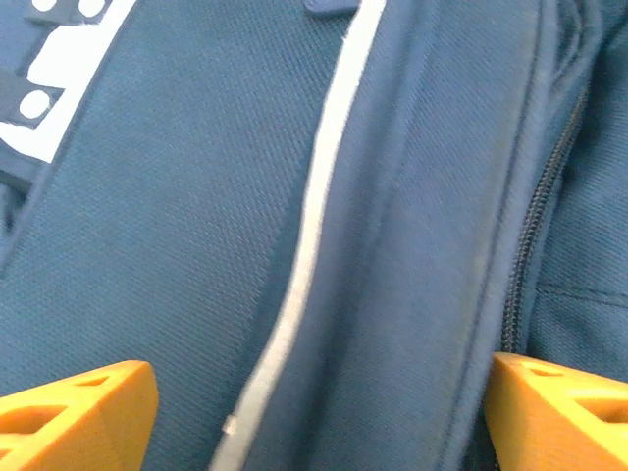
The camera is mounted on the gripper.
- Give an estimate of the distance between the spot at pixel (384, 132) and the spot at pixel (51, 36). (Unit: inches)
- 7.8 in
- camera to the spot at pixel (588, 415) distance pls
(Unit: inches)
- 2.4 in
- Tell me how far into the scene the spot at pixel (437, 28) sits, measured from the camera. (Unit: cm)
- 10.0 cm
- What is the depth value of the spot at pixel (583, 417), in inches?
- 2.4 in
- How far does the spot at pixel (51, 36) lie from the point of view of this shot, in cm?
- 19.6 cm
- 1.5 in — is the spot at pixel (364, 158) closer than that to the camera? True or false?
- False
